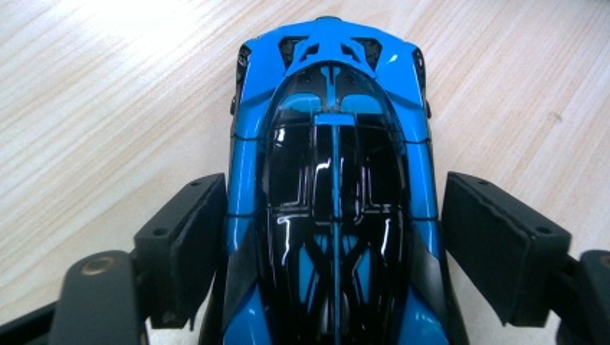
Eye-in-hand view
Operator: Could you check which is nearer to the camera, the spot at (200, 65) or the spot at (484, 258)?
Robot: the spot at (484, 258)
Operator: Could you check which is nearer to the camera, the spot at (364, 316) or the spot at (504, 114)?
Robot: the spot at (364, 316)
Operator: Could you check which is nearer to the camera, the spot at (387, 134) or the spot at (158, 94)?
Robot: the spot at (387, 134)
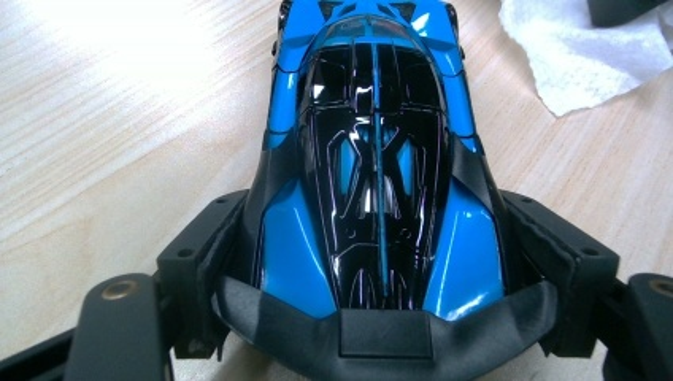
Operator: Could you check which is nearer to the camera, the spot at (181, 107) or the spot at (315, 240)?
Robot: the spot at (315, 240)
Operator: Could you check which is nearer to the camera, the spot at (583, 105) or the spot at (27, 194)?
Robot: the spot at (27, 194)
Operator: Could you check which is nearer to the camera, the spot at (351, 361) or the spot at (35, 73)?
Robot: the spot at (351, 361)
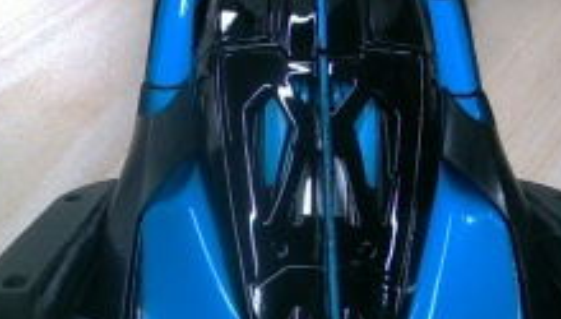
Operator: Could you check which is nearer to the camera, the spot at (246, 126) or the spot at (470, 57)?
Robot: the spot at (246, 126)
Operator: Could you check which is nearer to the camera, the spot at (452, 14) or the spot at (416, 90)?
Robot: the spot at (416, 90)
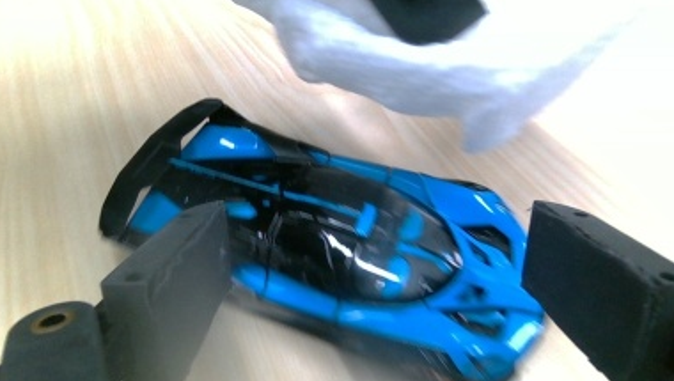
Operator: Could you check which is nearer to the camera, the spot at (392, 341) or the spot at (176, 289)?
Robot: the spot at (176, 289)
Operator: Could you check which is nearer to the camera, the spot at (295, 259) or the spot at (41, 167)?
Robot: the spot at (295, 259)
